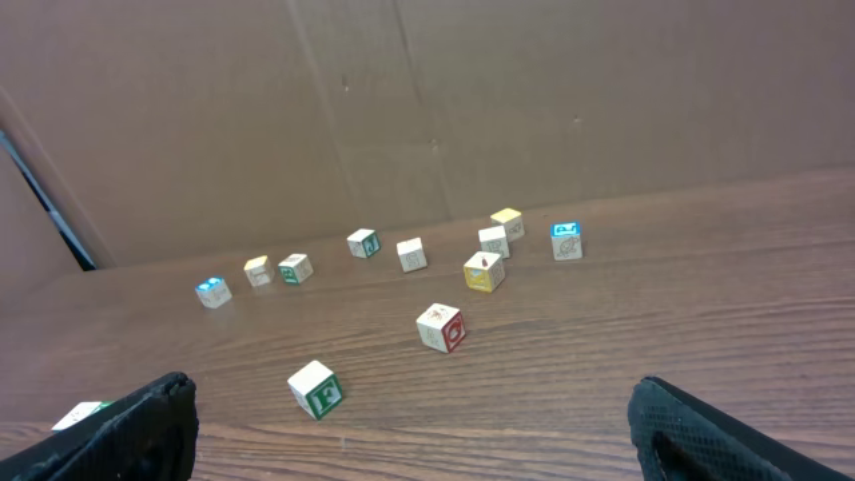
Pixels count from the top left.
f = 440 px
(1) What forward advance puts the fingertips level with the pale cube seen at (315, 388)?
a) 19 cm
b) 5 cm
c) 9 cm
Solution: a)
(2) Which side would I find the pale cube seen at (315, 388) on relative to my fingers, left or right?
a) left
b) right
Solution: a)
